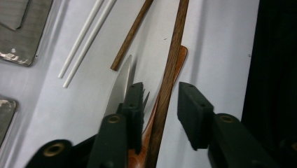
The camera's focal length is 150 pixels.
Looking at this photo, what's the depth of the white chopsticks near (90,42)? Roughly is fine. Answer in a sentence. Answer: The white chopsticks near (90,42) lies at roughly 8 inches from the camera.
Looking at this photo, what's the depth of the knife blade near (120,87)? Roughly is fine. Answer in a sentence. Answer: The knife blade near (120,87) lies at roughly 7 inches from the camera.
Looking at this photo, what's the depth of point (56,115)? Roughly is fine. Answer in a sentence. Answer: Point (56,115) lies at roughly 7 inches from the camera.
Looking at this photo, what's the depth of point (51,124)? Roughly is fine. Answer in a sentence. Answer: Point (51,124) lies at roughly 7 inches from the camera.
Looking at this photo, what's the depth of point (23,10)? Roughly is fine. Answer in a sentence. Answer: Point (23,10) lies at roughly 7 inches from the camera.
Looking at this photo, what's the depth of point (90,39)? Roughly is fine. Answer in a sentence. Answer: Point (90,39) lies at roughly 8 inches from the camera.
